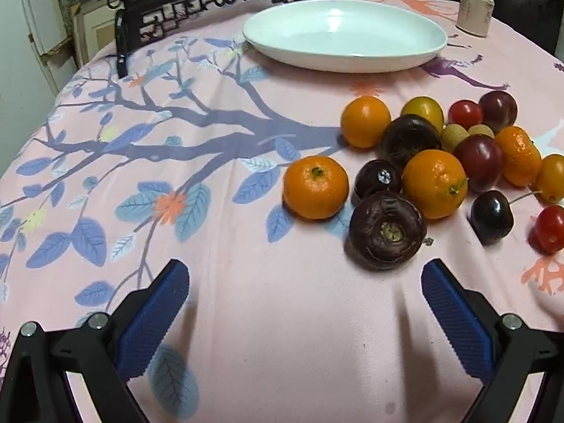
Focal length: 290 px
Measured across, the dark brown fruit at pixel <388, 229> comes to 4.1 centimeters.
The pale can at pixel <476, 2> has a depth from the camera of 36.7 centimeters.
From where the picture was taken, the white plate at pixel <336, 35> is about 35.2 centimeters away.
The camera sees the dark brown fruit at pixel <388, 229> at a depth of 14.0 centimeters.
